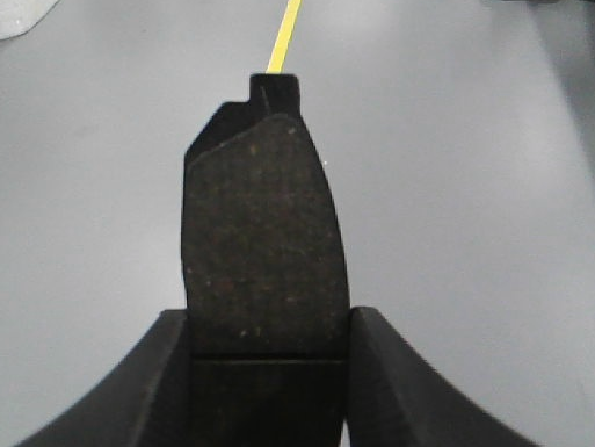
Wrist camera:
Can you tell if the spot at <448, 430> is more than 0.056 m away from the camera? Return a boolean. true
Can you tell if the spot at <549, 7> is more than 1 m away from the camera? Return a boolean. true
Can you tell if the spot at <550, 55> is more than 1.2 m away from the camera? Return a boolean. true
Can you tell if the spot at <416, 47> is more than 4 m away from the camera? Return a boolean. false
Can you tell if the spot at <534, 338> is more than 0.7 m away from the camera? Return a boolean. true
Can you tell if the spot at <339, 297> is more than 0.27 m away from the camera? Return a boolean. false
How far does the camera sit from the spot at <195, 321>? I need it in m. The camera sees the spot at <195, 321> at a depth of 0.12 m.
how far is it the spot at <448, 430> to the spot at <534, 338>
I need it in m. The 3D distance between the spot at <448, 430> and the spot at <534, 338> comes to 1.29 m.
